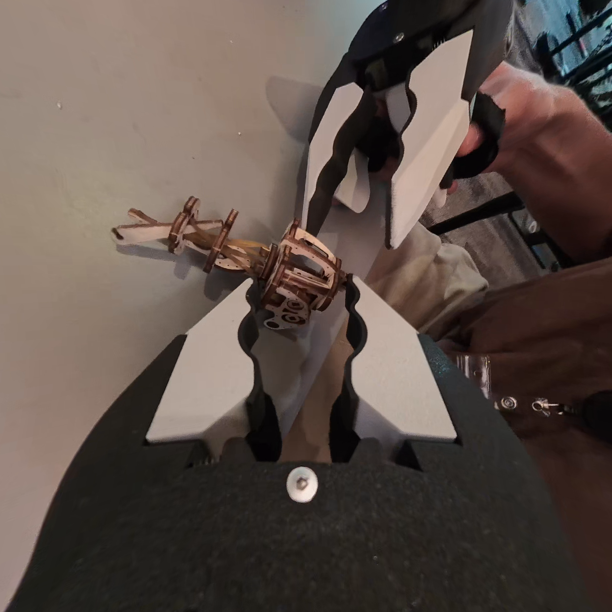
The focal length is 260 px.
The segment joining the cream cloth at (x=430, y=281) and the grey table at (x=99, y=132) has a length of thirty-three centimetres.
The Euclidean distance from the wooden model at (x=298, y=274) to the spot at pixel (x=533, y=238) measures two hundred thirty-four centimetres.
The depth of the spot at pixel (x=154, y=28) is fifteen centimetres.
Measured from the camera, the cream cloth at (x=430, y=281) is thirty-two centimetres away.
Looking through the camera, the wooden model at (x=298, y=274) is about thirteen centimetres away.
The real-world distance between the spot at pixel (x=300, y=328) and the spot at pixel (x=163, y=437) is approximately twelve centimetres.
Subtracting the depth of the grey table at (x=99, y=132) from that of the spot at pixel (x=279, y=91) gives six centimetres.
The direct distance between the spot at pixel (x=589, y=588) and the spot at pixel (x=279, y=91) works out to thirty-five centimetres.
